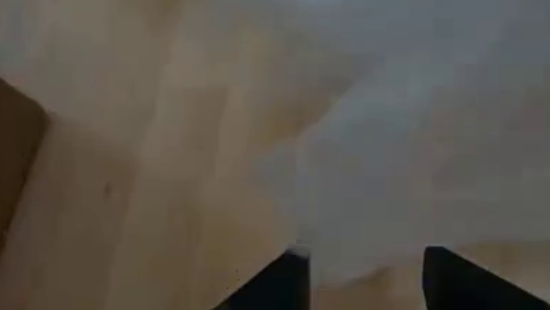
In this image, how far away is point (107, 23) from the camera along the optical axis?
29.5 cm

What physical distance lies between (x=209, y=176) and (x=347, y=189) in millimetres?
67

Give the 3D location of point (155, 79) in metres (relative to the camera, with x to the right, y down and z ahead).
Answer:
(-0.064, -0.040, 0.258)

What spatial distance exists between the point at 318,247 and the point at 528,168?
0.279 feet

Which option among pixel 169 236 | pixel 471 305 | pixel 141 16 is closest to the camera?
pixel 471 305

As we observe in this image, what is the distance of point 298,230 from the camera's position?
186 millimetres

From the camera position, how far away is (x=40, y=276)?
0.746 feet

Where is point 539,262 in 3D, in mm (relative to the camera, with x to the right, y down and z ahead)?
(90, 37, 144)

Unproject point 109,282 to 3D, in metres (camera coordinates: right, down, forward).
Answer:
(-0.074, 0.058, 0.211)

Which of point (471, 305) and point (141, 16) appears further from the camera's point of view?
point (141, 16)

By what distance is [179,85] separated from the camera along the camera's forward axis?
0.249 m

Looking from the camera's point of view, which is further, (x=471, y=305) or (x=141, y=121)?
(x=141, y=121)

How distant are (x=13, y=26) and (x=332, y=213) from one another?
272mm

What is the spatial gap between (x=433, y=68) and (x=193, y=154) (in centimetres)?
11.8

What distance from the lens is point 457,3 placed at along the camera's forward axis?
8.06 inches

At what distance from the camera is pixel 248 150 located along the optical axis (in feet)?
0.700

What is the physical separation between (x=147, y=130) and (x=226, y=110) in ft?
0.147

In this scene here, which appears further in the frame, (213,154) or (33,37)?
(33,37)

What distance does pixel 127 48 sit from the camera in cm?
27.8

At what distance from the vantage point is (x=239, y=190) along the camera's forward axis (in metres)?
0.205

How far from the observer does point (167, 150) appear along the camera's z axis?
232 mm

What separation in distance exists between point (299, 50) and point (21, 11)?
219 mm

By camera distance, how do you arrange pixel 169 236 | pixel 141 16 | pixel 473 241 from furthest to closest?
pixel 141 16 > pixel 169 236 > pixel 473 241
